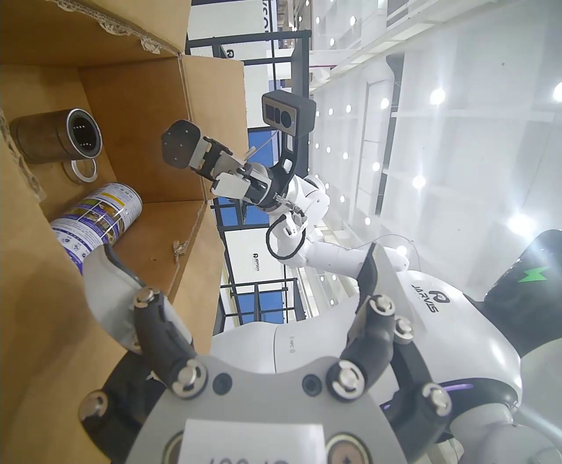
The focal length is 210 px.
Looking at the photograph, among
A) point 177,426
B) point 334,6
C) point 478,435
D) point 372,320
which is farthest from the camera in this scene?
point 334,6

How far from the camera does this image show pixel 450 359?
31.1 cm

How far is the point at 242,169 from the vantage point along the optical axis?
0.775 ft

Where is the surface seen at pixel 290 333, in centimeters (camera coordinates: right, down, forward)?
(5.0, 22.4, 47.9)

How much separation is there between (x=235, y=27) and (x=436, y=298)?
3.216m

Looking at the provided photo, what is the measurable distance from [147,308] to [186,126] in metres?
0.245

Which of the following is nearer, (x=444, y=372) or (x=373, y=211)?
(x=444, y=372)

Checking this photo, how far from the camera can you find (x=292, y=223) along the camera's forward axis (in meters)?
0.301

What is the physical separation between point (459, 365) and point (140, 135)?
24.49 inches

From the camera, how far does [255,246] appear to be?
3.709 meters

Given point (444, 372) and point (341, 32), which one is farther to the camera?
point (341, 32)

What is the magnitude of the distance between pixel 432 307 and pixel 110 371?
45.8 centimetres

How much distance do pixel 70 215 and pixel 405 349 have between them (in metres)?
0.305

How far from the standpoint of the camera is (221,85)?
1.127 feet

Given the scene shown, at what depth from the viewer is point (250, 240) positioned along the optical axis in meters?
3.649

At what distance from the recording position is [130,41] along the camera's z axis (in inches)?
7.46

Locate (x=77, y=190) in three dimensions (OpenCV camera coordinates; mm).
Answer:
(-260, -61, 272)

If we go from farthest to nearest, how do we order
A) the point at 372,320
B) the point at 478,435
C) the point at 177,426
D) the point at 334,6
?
the point at 334,6 > the point at 478,435 > the point at 372,320 > the point at 177,426

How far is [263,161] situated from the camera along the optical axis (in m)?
3.073

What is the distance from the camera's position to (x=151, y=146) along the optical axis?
0.340 meters

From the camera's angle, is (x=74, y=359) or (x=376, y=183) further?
(x=376, y=183)

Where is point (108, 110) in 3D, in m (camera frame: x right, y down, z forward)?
(-0.245, -0.192, 0.306)

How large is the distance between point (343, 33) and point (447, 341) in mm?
6526
